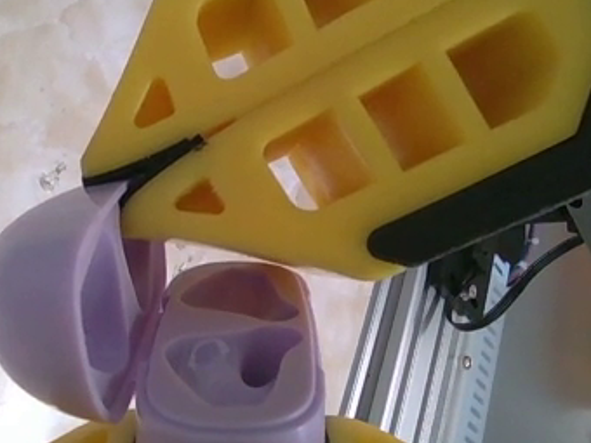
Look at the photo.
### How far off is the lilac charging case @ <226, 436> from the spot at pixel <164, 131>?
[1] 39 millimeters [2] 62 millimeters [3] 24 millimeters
1

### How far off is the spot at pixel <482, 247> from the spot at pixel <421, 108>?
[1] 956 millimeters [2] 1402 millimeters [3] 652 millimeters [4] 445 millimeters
4

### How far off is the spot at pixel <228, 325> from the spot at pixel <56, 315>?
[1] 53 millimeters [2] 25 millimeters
2

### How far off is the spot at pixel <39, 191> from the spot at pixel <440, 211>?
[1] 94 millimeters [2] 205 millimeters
2

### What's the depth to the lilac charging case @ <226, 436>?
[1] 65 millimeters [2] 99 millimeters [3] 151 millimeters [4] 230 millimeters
1

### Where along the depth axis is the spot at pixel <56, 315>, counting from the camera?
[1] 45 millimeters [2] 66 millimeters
2

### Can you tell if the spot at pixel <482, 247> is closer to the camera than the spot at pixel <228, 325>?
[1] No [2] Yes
1

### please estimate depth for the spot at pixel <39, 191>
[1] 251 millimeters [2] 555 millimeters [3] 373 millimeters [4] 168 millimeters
1

